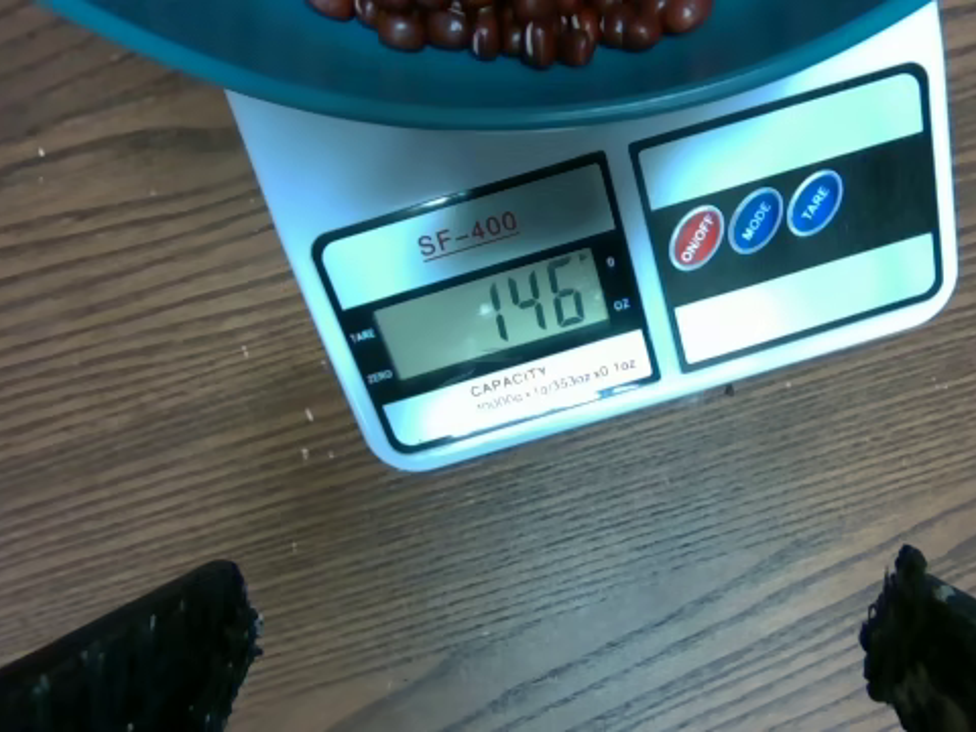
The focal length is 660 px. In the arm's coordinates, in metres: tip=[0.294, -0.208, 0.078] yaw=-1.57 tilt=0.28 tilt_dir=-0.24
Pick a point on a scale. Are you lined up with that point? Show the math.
Scale: at (558, 275)
Going straight down, the gripper lands at: (550, 432)
Gap right in the picture ≈ 0.001 m
Gap up in the picture ≈ 0.043 m
Picture right, in the arm's axes = (cos(yaw), sin(yaw)) = (cos(-1.57), sin(-1.57)) = (0.001, -1.000)
Picture up, in the arm's axes = (-sin(yaw), cos(yaw)) = (1.000, 0.001)
Move = gap right * picture right + gap up * picture up = 0.001 * (0.001, -1.000) + 0.043 * (1.000, 0.001) = (0.043, -0.001) m
New position = tip + move = (0.294, -0.208) + (0.043, -0.001) = (0.337, -0.209) m
Length of the move = sqrt(0.043^2 + (-0.001)^2) = 0.043 m
Lined up (within 0.02 m)? 0.043 >= 0.02, so no
